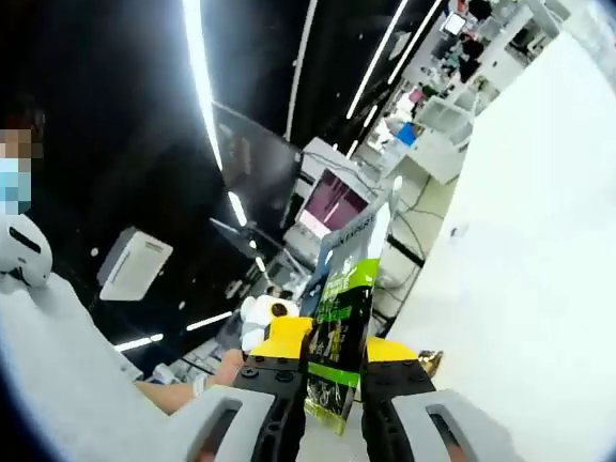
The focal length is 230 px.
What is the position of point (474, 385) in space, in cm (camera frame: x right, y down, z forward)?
(18.9, 18.4, 16.3)

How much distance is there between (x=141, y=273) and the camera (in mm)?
2283

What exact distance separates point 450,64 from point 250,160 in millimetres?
5396

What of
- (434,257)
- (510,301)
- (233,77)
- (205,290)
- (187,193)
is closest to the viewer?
(510,301)

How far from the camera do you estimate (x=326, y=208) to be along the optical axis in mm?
809

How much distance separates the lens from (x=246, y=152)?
683 millimetres

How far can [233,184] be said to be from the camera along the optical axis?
98.6cm

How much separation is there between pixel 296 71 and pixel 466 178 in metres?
3.002

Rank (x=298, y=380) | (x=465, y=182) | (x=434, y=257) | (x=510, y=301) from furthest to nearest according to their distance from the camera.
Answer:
(x=465, y=182) > (x=434, y=257) > (x=510, y=301) > (x=298, y=380)

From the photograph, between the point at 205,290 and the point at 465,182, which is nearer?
the point at 465,182

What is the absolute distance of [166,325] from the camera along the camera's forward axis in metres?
3.975

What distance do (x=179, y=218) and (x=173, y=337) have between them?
3.561 meters

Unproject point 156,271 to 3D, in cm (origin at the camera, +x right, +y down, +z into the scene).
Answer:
(-206.6, 52.7, 253.9)

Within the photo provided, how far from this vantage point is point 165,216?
2.519 metres

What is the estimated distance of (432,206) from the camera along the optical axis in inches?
105.38

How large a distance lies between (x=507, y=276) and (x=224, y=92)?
9.128ft

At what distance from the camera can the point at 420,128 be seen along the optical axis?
7.822 ft

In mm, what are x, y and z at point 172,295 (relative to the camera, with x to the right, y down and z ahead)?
(-2631, 1217, 3673)

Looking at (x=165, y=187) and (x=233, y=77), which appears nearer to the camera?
(x=233, y=77)

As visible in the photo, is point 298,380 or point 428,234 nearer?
point 298,380

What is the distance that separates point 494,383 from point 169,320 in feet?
17.536

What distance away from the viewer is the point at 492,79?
1.181m

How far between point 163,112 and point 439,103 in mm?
2352
